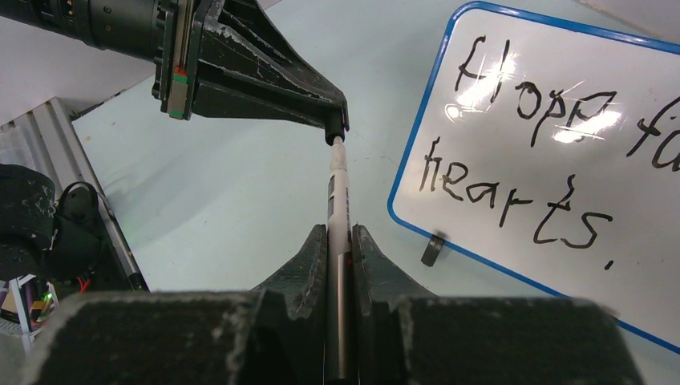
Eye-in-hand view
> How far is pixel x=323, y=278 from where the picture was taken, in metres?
Around 0.094 metres
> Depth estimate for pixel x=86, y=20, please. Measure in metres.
Around 0.173 metres
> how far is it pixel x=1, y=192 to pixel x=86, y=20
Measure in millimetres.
Around 219 millimetres
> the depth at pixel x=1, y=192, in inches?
Around 11.5 inches
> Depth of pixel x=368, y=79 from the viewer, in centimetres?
Around 49.1 centimetres
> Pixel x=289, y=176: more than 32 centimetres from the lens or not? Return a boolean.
True
